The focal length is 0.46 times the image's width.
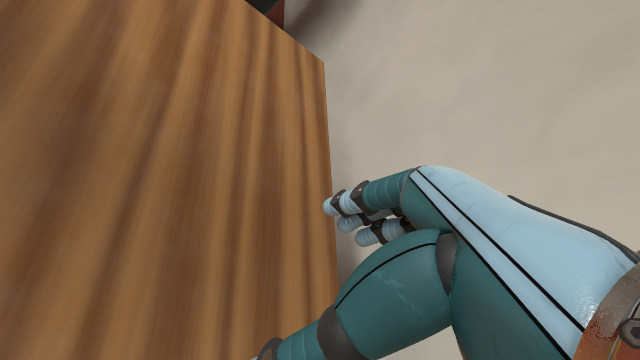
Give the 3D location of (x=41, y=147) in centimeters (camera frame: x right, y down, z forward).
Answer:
(-20.8, -2.4, 22.7)

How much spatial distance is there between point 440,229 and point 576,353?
42mm

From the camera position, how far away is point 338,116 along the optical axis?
1.363 meters

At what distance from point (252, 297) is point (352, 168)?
3.011 feet

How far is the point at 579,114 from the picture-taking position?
68.3cm

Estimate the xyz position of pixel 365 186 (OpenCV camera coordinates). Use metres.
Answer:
(0.022, 0.003, 0.148)

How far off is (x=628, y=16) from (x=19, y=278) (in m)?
1.091

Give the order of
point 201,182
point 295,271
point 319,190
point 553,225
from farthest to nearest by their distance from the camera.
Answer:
point 319,190
point 295,271
point 201,182
point 553,225

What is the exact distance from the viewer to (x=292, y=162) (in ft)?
1.371

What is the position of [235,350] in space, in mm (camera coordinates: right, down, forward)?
(-74, 149, 265)

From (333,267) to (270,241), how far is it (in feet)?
0.329

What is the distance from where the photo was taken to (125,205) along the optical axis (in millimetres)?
251

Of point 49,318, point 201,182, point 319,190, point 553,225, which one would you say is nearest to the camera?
point 553,225

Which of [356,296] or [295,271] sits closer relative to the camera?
[356,296]

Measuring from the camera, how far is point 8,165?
21.0cm

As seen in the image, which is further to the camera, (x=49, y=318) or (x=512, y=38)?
(x=512, y=38)

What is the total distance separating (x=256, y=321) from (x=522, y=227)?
10.93 inches

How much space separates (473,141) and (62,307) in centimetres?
90.4

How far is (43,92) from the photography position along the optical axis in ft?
0.795

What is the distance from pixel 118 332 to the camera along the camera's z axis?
0.705ft

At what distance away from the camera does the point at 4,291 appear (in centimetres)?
18.5

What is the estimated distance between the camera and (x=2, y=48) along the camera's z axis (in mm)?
235

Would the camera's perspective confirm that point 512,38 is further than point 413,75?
No
